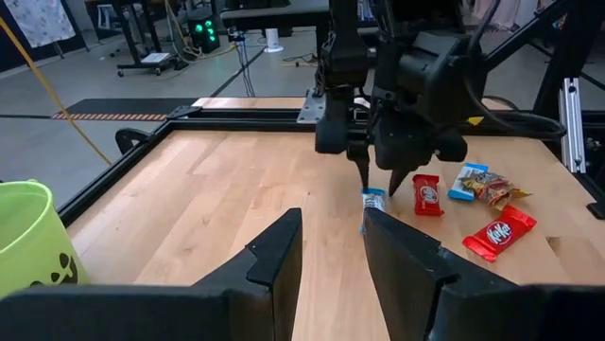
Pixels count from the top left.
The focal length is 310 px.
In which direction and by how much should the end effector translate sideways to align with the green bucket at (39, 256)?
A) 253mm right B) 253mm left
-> B) 253mm left
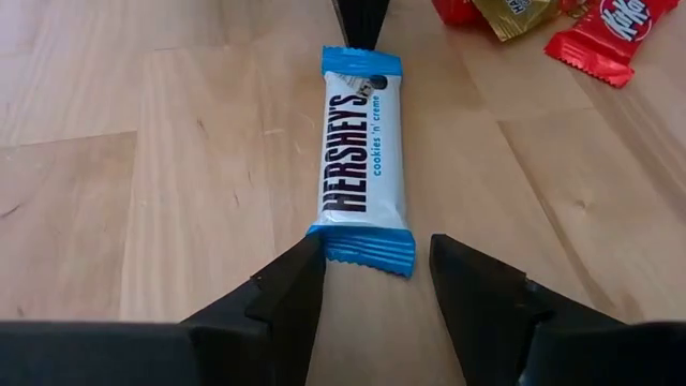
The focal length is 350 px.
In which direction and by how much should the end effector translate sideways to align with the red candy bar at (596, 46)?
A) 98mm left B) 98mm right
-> B) 98mm right
